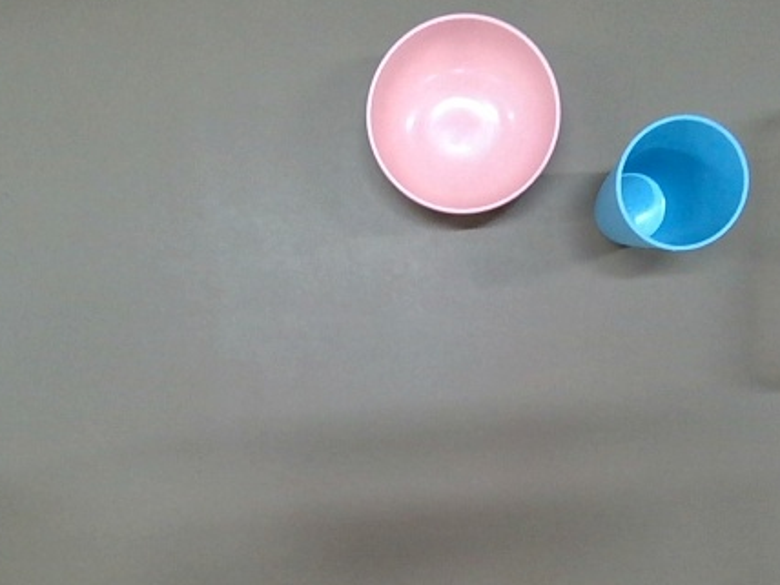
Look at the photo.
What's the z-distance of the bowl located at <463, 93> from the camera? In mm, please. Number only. 523
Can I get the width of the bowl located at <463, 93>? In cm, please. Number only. 13.5
